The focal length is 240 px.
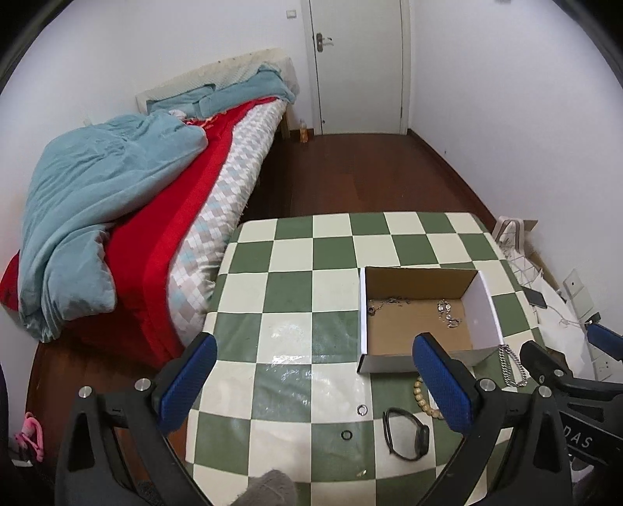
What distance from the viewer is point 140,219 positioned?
1.528ft

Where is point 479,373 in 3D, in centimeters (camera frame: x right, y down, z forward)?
(23.4, 15.4, 25.1)

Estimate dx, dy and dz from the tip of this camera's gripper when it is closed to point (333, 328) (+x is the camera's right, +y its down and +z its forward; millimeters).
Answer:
(28, 55, 197)

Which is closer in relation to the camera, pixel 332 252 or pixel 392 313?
pixel 392 313

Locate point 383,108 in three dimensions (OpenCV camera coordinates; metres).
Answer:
(0.662, -1.485, 1.846)

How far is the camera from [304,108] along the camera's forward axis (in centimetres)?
186.9

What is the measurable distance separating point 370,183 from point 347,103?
1.066m

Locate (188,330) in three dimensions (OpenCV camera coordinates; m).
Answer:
(-0.233, 0.123, 0.389)

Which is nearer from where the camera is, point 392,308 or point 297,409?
point 297,409

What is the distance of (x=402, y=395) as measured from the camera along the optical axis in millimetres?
254

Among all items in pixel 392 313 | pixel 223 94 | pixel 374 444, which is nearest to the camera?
pixel 374 444

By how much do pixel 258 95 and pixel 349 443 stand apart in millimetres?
1959

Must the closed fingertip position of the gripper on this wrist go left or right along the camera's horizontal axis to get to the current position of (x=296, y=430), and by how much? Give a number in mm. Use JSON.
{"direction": "left", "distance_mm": 21}

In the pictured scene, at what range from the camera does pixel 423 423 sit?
224 mm

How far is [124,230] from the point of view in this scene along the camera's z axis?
17.40 inches

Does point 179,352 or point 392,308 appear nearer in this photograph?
point 392,308

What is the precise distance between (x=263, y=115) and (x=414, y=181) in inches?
40.40

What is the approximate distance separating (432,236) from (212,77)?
222.8cm

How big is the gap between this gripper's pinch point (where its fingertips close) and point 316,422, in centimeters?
19.1

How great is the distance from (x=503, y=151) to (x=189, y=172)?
1.387m

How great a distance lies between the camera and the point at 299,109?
1877mm

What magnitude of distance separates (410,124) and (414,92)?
1.187 ft

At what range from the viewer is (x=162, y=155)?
1.879 feet

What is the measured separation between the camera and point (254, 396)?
0.267 m

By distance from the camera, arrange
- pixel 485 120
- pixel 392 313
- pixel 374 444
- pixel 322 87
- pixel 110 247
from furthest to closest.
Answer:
pixel 322 87, pixel 485 120, pixel 110 247, pixel 392 313, pixel 374 444

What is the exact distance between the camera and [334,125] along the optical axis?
201.4 centimetres

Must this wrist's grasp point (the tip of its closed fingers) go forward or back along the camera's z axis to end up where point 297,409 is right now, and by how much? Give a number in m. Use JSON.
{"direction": "forward", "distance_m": 0.124}
